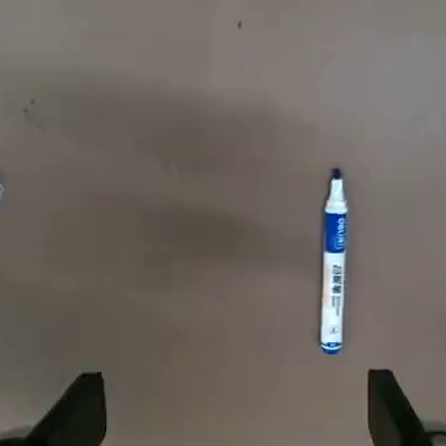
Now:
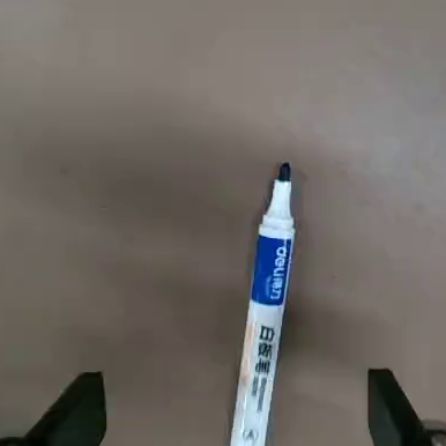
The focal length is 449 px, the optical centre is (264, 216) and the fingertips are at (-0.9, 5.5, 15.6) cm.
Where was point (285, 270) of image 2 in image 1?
[345, 232]
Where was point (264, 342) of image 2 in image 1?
[336, 275]
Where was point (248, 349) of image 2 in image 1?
[327, 280]
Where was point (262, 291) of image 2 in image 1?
[332, 245]
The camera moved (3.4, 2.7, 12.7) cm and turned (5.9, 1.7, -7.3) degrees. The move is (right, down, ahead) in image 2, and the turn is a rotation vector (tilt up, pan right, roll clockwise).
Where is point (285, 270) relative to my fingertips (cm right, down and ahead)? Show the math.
In image 1: (345, 232)
Lens distortion: small
With the camera's turn undone = (345, 232) rotated by (-5.9, -1.7, 7.3) degrees = (326, 288)
Shift in x = 326 - 285 = 41 px
Pixels from centre = 326 - 264 = 62 px
Depth = (focal length * move right - pixels from centre * move ahead) / shift = (449 * 3.4 - 62 * 12.7) / 41 = (1526.6 - 787.4) / 41 = 739.2 / 41 = 18.0 cm
Right of the camera = (x - centre x) * depth / focal length = (285 - 264) * 18.0 / 449 = 0.8 cm
Down from the camera = (y - centre y) * depth / focal length = (270 - 216) * 18.0 / 449 = 2.2 cm
From the fingertips = (right, down, depth) - fingertips = (0.8, 2.2, 18.0) - (-0.9, 5.5, 15.6) = (1.7, -3.3, 2.4) cm
Between the fingers? no
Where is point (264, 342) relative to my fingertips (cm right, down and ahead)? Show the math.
In image 1: (336, 275)
Lens distortion: small
With the camera's turn undone = (336, 275) rotated by (-5.9, -1.7, 7.3) degrees = (313, 330)
Shift in x = 313 - 264 = 49 px
Pixels from centre = 313 - 264 = 49 px
Depth = (focal length * move right - pixels from centre * move ahead) / shift = (449 * 3.4 - 49 * 12.7) / 49 = (1526.6 - 622.3) / 49 = 904.3 / 49 = 18.5 cm
Right of the camera = (x - centre x) * depth / focal length = (264 - 264) * 18.5 / 449 = 0.0 cm
Down from the camera = (y - centre y) * depth / focal length = (342 - 216) * 18.5 / 449 = 5.2 cm
From the fingertips = (right, down, depth) - fingertips = (0.0, 5.2, 18.5) - (-0.9, 5.5, 15.6) = (0.9, -0.3, 2.9) cm
Between the fingers? no
